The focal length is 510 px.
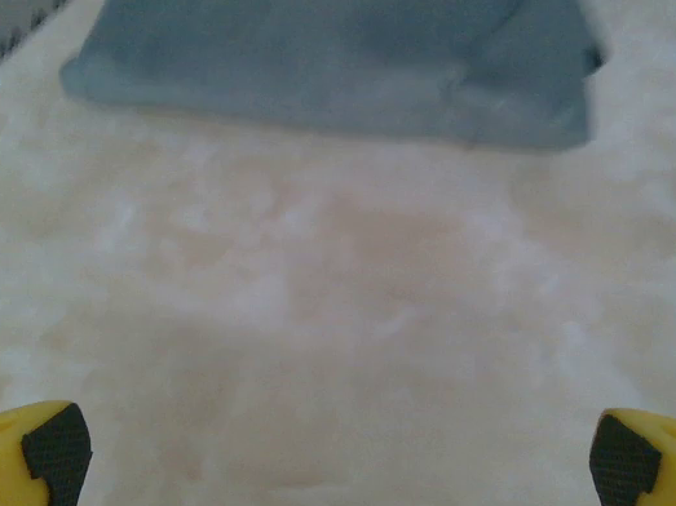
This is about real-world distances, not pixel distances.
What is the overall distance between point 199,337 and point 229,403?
1.04 inches

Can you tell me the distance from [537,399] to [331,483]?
0.073 metres

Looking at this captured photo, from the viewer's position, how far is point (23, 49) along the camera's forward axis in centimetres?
26.9

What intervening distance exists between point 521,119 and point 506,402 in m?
0.116

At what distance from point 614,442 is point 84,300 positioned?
0.170 m

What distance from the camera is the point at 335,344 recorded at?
177 mm

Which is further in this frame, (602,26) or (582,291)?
(602,26)

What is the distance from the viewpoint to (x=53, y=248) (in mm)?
196

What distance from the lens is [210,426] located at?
16.0cm

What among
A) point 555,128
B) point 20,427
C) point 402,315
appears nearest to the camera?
point 20,427

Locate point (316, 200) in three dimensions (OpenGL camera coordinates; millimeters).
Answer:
(-9, 22, -215)

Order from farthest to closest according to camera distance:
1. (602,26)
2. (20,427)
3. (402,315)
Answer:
(602,26)
(402,315)
(20,427)

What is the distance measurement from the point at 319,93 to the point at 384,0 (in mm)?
58

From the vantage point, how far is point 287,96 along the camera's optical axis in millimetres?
219

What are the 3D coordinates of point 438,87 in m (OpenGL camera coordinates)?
(0.042, 0.069, -0.211)

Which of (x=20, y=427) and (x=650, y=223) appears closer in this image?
(x=20, y=427)

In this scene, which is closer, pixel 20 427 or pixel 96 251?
pixel 20 427

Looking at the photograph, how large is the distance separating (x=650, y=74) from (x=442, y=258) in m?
0.181

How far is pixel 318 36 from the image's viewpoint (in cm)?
22.2

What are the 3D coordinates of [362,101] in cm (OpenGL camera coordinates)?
(1.0, 6.5, -21.7)

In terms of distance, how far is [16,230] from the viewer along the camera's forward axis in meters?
0.201

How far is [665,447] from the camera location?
0.249 ft

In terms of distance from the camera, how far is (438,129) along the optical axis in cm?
22.7
